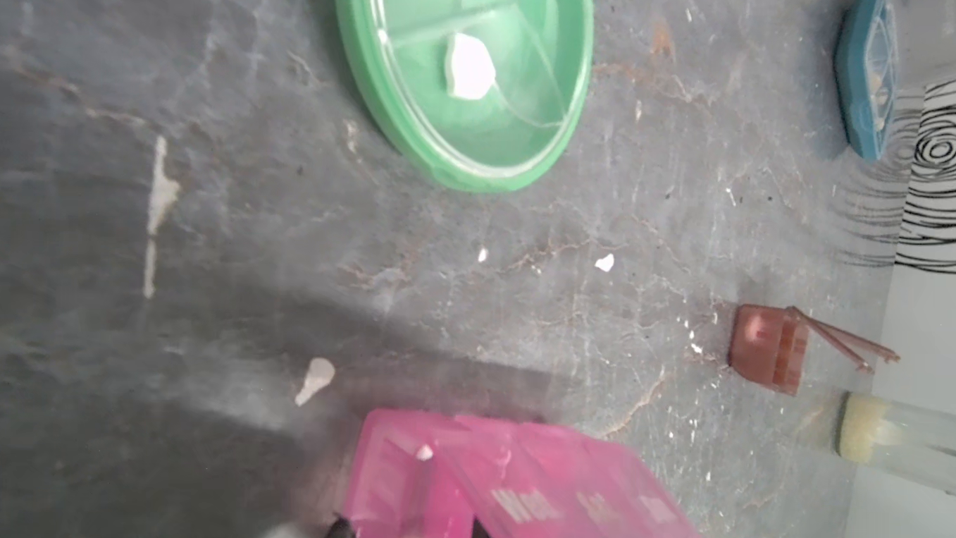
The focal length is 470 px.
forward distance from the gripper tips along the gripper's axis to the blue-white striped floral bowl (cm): Not in view.
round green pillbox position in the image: (464, 17)
